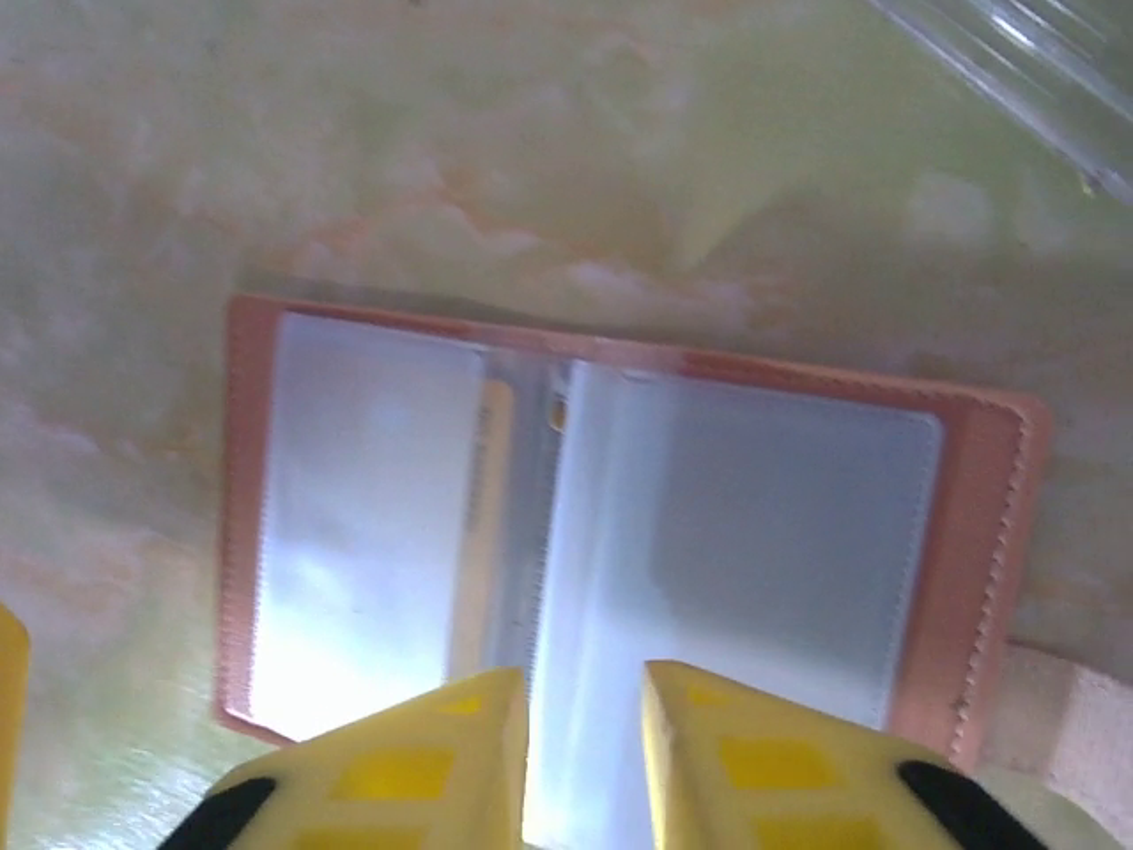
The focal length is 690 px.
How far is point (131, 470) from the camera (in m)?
0.178
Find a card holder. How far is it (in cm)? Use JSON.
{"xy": [462, 496], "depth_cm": 14.6}
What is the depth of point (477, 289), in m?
0.141
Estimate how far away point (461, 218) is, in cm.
14.1
